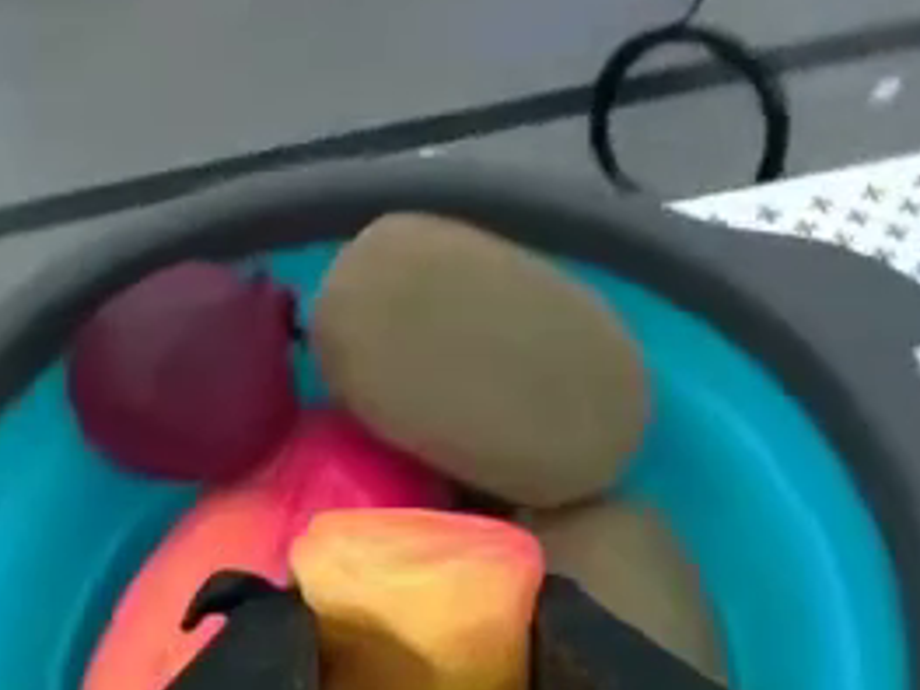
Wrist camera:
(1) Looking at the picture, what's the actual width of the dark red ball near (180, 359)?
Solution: 1.8 inches
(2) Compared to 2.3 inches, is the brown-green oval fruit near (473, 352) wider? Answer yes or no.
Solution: no
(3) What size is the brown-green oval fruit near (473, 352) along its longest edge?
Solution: 2.7 inches
